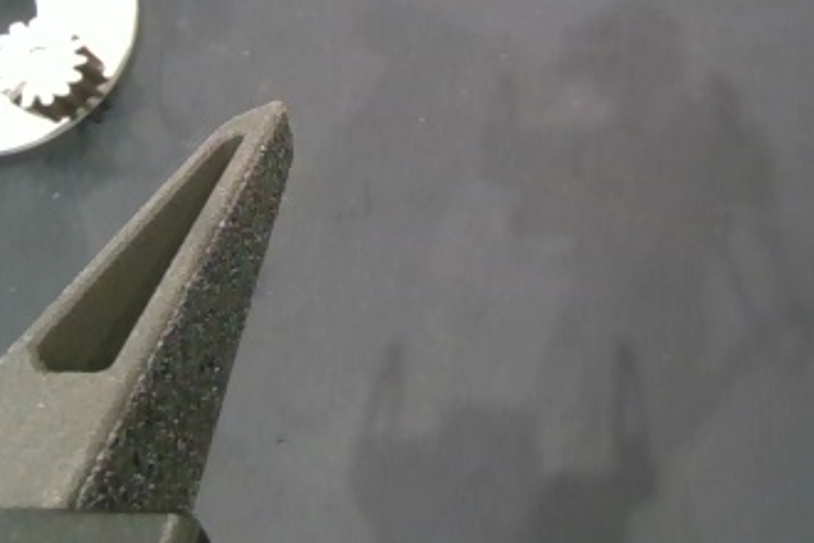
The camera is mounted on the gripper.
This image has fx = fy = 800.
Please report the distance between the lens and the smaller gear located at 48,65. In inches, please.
13.8

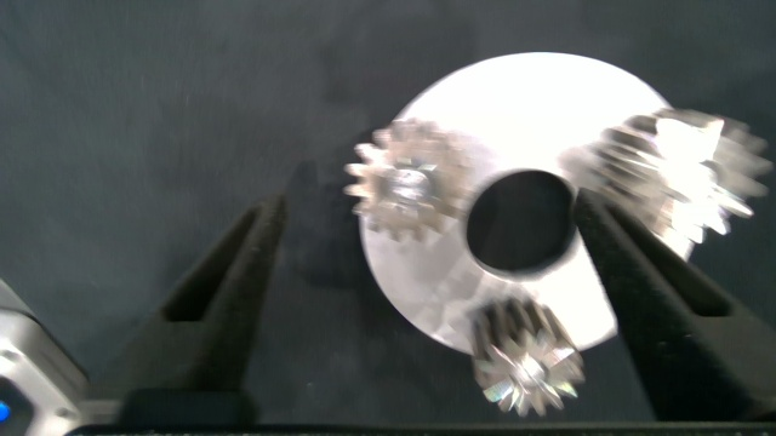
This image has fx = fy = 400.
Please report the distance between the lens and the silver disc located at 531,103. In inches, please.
5.8

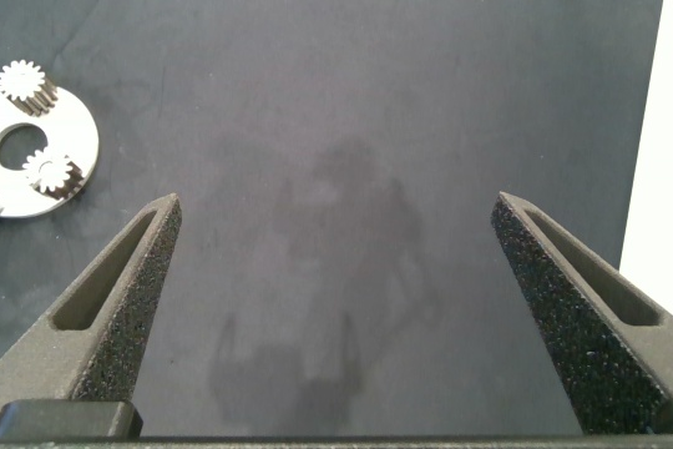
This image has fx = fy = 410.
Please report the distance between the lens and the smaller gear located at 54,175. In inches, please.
13.8

